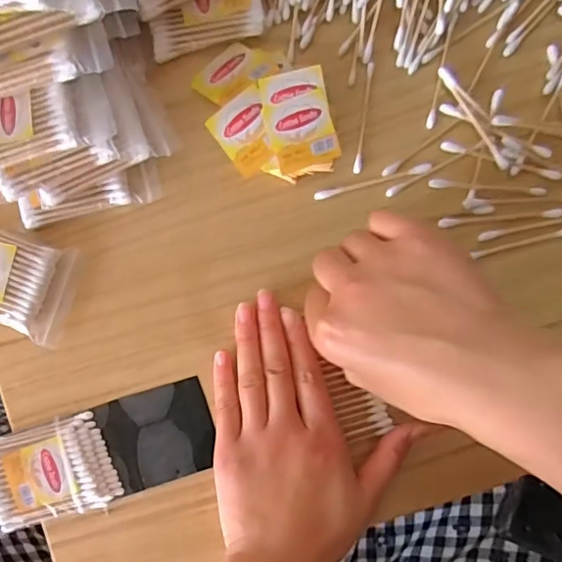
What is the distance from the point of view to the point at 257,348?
0.345 m

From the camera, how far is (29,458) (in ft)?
1.047

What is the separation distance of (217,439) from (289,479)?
0.170 ft

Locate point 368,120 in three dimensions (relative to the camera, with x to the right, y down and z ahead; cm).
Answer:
(5.0, -9.7, 39.9)

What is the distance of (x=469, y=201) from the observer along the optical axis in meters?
0.392

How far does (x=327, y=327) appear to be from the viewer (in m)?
0.285

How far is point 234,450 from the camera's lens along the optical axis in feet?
1.070

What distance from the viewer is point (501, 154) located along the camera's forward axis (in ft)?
1.302

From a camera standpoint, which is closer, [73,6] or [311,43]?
[73,6]

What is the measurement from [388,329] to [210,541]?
175 mm

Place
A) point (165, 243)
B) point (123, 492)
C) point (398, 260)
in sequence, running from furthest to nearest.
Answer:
point (165, 243), point (123, 492), point (398, 260)

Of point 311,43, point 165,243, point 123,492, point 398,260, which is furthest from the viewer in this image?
point 311,43

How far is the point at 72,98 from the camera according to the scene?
1.083 ft

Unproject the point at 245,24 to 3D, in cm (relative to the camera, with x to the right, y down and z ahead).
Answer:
(-2.8, -15.8, 39.2)

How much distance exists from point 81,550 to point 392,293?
249mm

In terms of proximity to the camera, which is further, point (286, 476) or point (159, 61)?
point (159, 61)

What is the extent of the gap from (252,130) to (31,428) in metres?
0.237

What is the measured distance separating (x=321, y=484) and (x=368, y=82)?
25.7 centimetres

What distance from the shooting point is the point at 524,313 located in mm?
375

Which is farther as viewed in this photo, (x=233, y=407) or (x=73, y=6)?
(x=233, y=407)

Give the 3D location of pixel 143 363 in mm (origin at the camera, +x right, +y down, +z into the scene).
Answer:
(-91, 55, 352)

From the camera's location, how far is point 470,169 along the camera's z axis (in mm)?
395

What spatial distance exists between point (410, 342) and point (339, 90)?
0.200m
